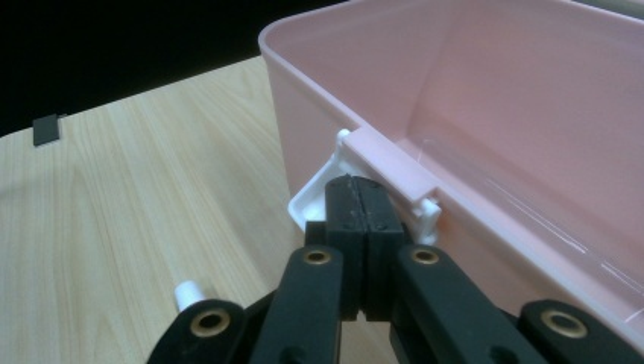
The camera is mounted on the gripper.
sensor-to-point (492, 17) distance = 0.211 m
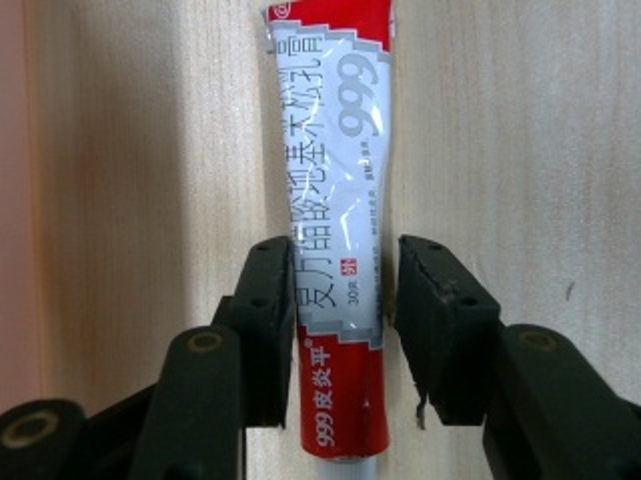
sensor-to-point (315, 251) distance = 0.087 m
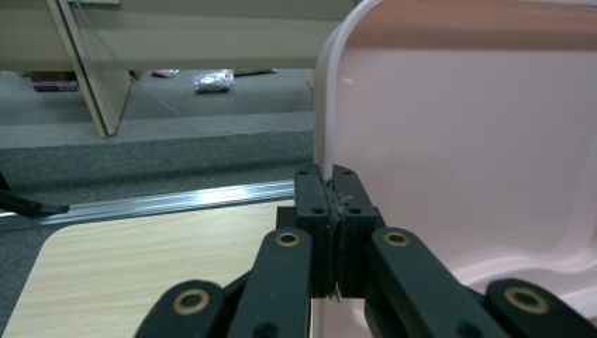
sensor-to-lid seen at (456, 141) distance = 0.186 m
